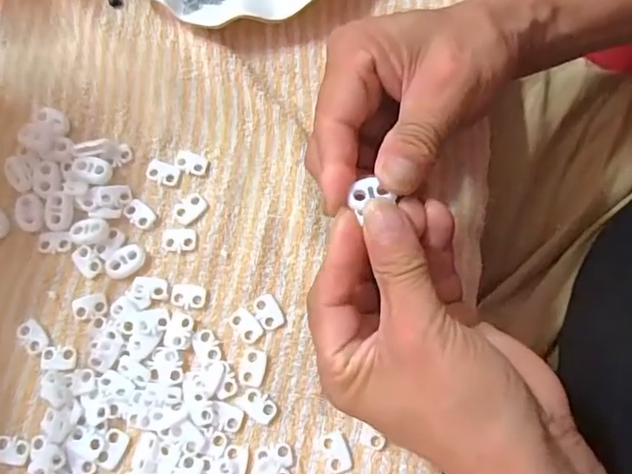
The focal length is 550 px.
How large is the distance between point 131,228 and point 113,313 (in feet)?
0.160

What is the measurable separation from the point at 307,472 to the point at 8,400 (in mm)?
159

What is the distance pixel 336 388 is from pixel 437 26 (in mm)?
167

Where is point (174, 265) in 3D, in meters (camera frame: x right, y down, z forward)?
(-0.078, 0.016, 0.301)

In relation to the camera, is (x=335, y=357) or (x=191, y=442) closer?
(x=335, y=357)

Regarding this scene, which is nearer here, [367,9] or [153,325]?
[153,325]

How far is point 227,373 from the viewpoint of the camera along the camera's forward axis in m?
0.283

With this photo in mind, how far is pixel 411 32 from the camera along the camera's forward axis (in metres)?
0.247

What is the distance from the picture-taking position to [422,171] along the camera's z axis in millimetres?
239

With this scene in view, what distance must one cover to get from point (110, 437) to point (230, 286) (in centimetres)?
9.7

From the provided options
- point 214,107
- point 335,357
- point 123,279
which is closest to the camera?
point 335,357

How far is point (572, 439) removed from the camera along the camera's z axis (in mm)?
225

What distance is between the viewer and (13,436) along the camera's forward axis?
0.899 ft

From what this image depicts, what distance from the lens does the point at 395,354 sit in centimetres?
22.3

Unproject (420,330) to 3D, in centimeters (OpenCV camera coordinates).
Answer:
(4.1, 3.7, 21.8)

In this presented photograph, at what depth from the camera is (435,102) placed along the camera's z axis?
0.238 m

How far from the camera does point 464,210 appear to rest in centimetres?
31.4

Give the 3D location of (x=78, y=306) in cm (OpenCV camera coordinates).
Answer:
(-12.8, 3.8, 29.2)

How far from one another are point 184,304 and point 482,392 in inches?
6.30

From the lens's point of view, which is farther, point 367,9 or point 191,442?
point 367,9

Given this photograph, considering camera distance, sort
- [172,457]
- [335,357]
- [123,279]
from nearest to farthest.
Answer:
[335,357] → [172,457] → [123,279]

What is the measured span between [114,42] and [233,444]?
0.247 meters

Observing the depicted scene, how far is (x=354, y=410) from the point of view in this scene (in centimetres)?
24.1
